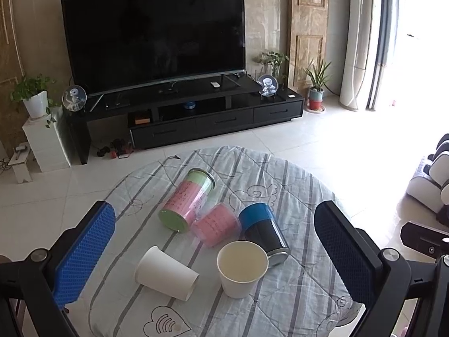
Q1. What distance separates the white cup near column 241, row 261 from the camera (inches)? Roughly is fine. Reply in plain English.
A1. The z-distance from the camera to the white cup near column 241, row 261 is 12in.

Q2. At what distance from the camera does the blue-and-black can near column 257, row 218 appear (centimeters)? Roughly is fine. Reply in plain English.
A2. The distance from the camera to the blue-and-black can near column 257, row 218 is 41cm.

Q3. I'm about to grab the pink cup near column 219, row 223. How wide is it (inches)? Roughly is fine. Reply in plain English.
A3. A gripper closing on the pink cup near column 219, row 223 needs an opening of about 3in.

